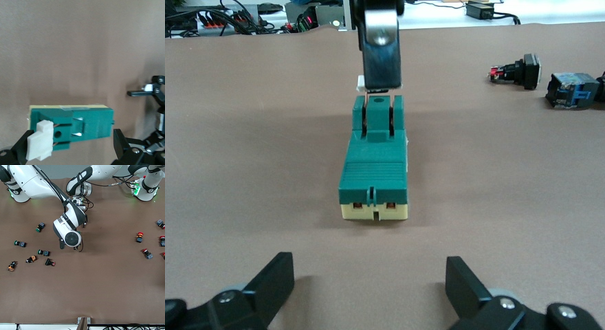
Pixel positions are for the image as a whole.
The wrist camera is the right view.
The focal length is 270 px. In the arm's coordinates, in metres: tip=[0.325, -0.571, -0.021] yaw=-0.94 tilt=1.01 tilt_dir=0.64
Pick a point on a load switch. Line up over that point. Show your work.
Load switch: pixel (375, 165)
Going straight down, the gripper lands at: (370, 268)
Error right in the picture ~ 0.004 m
Error up in the picture ~ 0.051 m
Picture right, in the arm's axes = (cos(yaw), sin(yaw)) = (cos(-0.94), sin(-0.94)) = (0.590, -0.808)
Picture up, in the arm's axes = (-sin(yaw), cos(yaw)) = (0.808, 0.590)
Move = error right * picture right + error up * picture up = 0.004 * (0.590, -0.808) + 0.051 * (0.808, 0.590) = (0.044, 0.027) m
Target = tip + move = (0.325, -0.571) + (0.044, 0.027) = (0.369, -0.544) m
Distance to move = sqrt(0.044**2 + 0.027**2) = 0.052 m
Already lined up (within 0.02 m)? 0.052 >= 0.02, so no
